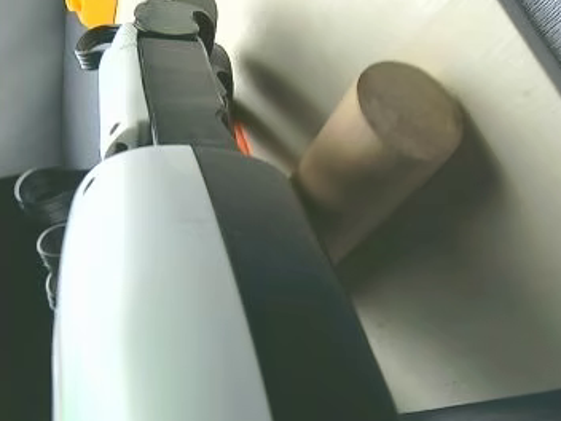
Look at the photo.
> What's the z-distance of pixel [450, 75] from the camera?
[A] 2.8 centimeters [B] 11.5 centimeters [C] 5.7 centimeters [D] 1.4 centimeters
[B]
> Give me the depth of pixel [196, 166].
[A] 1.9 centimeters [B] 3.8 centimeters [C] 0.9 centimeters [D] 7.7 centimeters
[D]
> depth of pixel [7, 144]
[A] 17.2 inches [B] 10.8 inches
[A]
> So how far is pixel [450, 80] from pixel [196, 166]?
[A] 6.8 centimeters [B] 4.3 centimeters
[A]
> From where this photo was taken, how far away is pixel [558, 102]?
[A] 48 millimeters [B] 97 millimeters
[B]
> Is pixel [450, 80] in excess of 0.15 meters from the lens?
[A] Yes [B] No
[B]
